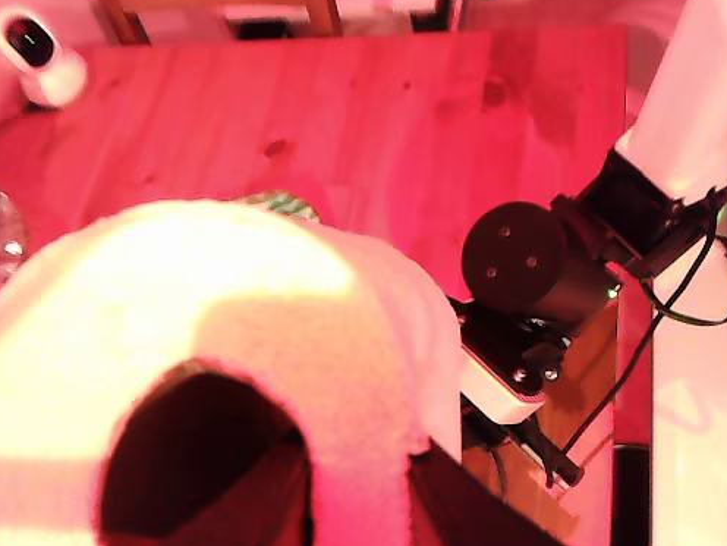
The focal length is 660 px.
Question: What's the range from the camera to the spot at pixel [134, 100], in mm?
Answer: 785

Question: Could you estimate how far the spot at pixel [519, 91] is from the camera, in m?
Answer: 0.668

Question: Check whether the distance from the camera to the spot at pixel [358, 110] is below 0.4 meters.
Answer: no

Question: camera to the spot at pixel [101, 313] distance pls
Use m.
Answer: 0.106

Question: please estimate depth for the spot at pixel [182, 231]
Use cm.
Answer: 11.0

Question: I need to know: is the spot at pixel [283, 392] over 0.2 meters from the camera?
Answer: no

